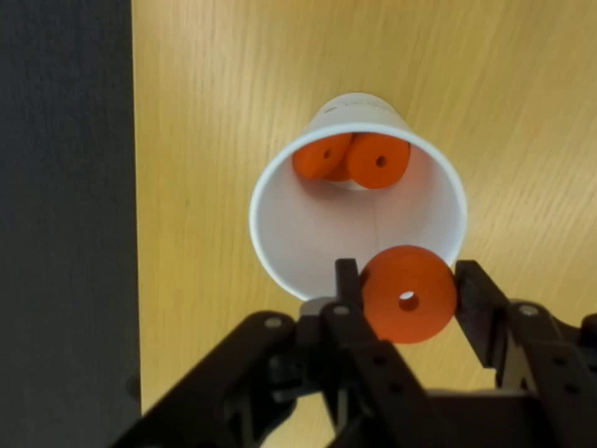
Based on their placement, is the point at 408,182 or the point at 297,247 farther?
the point at 408,182

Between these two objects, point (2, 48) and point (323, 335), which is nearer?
point (323, 335)

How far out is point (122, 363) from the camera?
1.602 metres

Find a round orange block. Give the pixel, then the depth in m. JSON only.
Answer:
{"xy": [408, 294], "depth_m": 0.161}

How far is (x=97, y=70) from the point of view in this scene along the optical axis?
108.5 cm

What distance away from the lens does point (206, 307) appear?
0.364 meters

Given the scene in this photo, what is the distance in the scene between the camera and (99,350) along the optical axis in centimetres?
157.9

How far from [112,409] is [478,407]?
1922 millimetres

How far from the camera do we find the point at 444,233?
192 mm

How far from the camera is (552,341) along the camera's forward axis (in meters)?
0.102

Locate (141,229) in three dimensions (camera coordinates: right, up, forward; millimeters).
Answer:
(-111, -4, 331)

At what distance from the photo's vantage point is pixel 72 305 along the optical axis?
148.2 centimetres

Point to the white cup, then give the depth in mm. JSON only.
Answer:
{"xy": [323, 249], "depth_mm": 227}

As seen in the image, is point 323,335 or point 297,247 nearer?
point 323,335

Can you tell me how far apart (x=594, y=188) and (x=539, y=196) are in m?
0.033

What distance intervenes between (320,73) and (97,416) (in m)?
1.892

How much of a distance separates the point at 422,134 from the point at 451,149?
0.068 feet

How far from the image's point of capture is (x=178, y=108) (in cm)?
28.3

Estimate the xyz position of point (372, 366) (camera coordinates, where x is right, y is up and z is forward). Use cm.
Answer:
(1.5, -3.0, 9.4)
